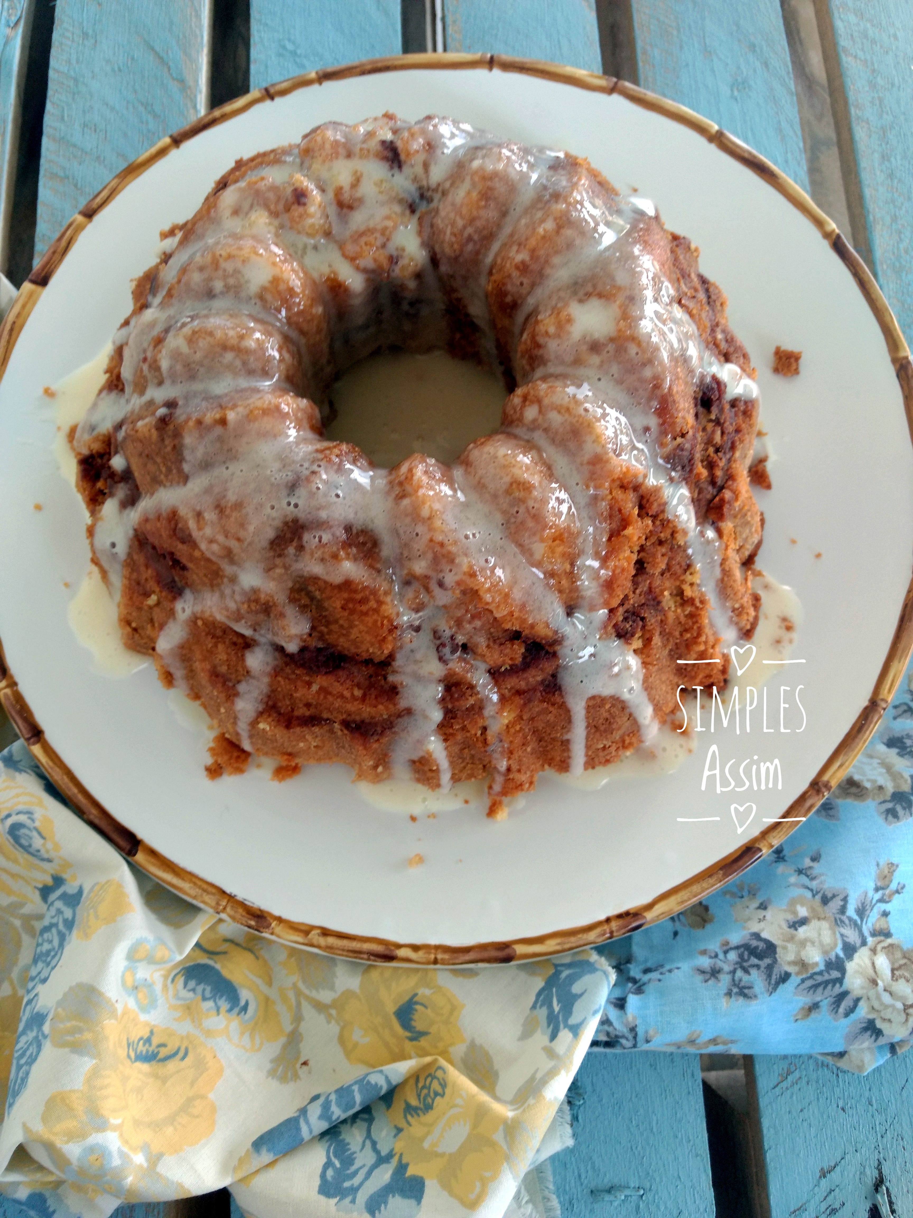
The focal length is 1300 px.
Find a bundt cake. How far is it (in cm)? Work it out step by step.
Position in the image: (424, 543)
Edges: (136, 280), (726, 646)
Size in the image = √((726 - 136)² + (646 - 280)²) = 694 px
Physical size ≈ 23.0 cm
Depth = focal length × physical size / size in the image = 1300 × 23.0 / 694 = 43.1 cm
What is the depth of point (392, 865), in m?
0.460
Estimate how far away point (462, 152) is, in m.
0.445
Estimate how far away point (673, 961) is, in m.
0.478
